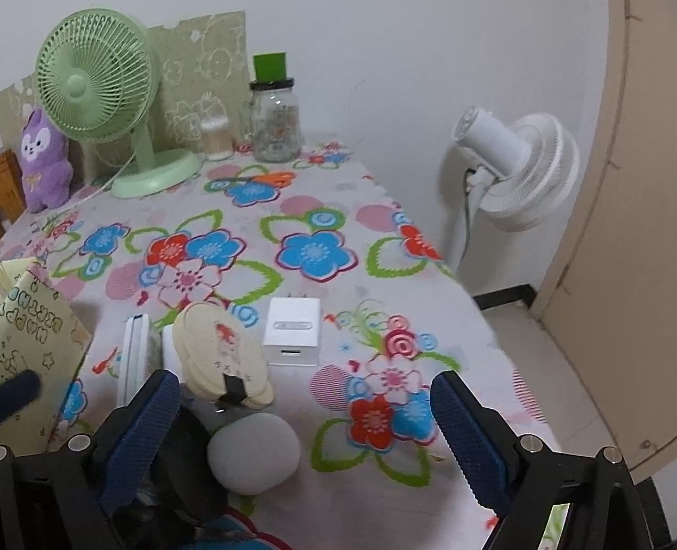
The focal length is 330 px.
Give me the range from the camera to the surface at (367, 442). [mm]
184 mm
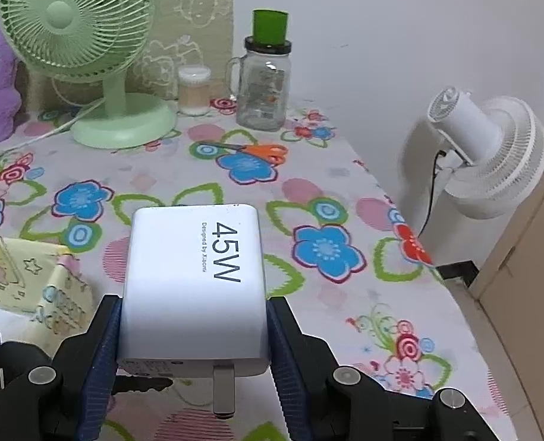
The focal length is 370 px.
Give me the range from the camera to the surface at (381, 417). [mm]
69 mm
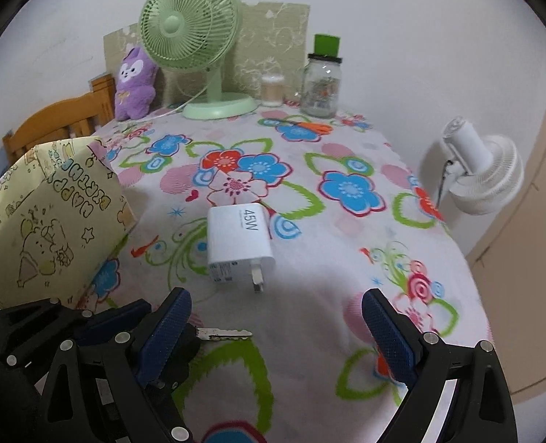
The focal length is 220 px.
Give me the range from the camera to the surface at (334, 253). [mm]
180 mm
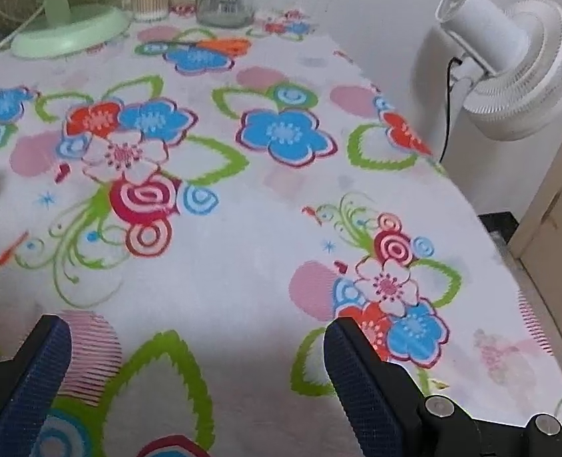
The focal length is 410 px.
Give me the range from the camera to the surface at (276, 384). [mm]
185 mm
